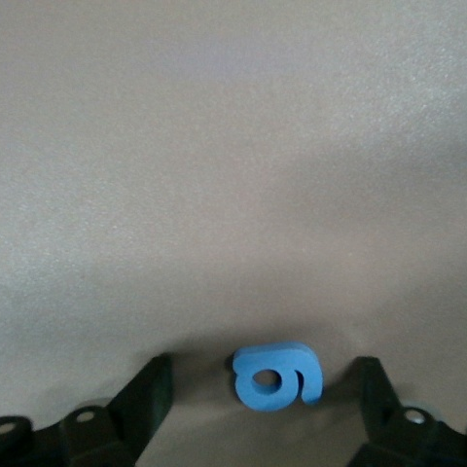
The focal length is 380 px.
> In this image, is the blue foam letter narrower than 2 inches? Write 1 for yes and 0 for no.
1
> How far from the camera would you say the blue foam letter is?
The depth is 5.5 inches.
